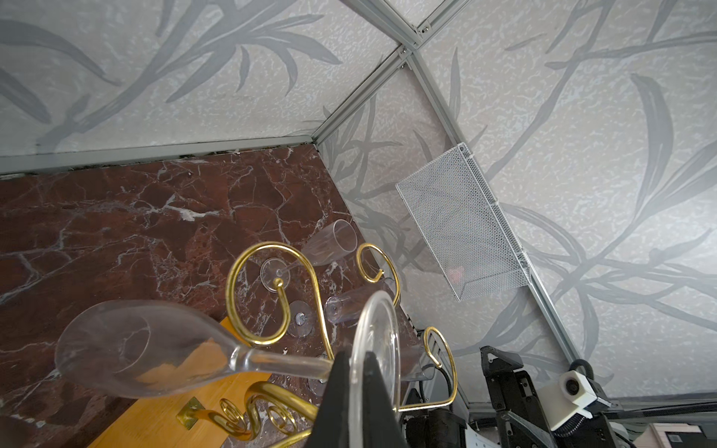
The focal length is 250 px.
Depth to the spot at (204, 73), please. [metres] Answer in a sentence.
The depth of the spot at (204, 73) is 0.394 m.
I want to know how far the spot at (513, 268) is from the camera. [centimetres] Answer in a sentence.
The distance from the camera to the spot at (513, 268) is 63.8 cm.
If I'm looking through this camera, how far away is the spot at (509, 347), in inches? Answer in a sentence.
The distance from the camera to the spot at (509, 347) is 30.1 in.
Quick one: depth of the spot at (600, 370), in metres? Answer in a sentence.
The camera is separated from the spot at (600, 370) by 0.662 m.
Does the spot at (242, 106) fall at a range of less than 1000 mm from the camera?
Yep
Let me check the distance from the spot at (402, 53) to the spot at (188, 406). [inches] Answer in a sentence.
Measured point to point, the spot at (402, 53) and the spot at (188, 406) are 30.9 in apart.
